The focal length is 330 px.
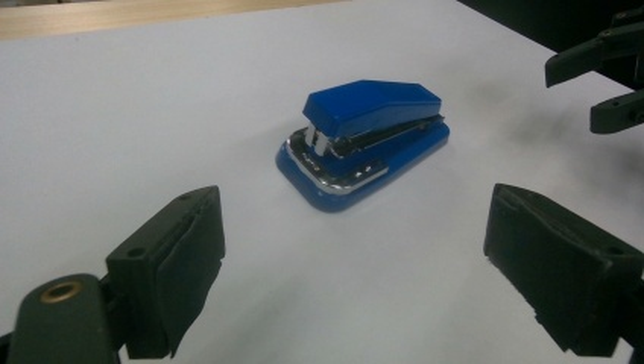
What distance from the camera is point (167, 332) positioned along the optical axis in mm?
67

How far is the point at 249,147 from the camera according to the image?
20.8cm

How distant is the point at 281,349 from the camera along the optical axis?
13.5 centimetres

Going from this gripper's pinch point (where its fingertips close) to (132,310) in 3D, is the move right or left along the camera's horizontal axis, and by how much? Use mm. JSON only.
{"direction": "left", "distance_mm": 48}

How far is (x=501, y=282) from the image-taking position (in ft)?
0.590

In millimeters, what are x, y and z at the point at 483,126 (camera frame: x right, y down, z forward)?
(142, -48, 284)

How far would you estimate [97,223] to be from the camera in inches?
6.09

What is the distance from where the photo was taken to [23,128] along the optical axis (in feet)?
0.598

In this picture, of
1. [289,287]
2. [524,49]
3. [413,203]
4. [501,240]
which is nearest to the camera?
[501,240]

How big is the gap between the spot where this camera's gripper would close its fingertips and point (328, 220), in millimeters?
73

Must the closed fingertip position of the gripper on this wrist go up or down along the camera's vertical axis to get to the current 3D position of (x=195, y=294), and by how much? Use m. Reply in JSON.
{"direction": "down", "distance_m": 0.020}

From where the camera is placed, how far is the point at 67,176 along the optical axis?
0.168 meters

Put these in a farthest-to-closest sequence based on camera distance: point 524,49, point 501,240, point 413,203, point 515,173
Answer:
point 524,49 > point 515,173 > point 413,203 > point 501,240

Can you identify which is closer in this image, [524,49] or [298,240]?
[298,240]

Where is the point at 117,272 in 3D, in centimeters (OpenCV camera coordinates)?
(-3.9, 1.7, 6.2)

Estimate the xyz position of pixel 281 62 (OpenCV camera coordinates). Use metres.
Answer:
(-0.033, -0.103, 0.284)

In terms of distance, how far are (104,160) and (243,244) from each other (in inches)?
3.66

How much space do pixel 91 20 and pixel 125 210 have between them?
0.231m

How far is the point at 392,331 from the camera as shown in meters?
0.150

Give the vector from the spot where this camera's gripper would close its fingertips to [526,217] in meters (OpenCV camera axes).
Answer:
(0.039, 0.002, -0.034)

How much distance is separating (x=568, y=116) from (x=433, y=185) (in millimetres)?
223

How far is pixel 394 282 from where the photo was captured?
0.166 m

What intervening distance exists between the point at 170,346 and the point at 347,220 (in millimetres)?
128

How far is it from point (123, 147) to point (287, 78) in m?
0.136

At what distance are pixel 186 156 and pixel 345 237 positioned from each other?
0.104 m

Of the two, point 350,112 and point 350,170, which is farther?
point 350,170
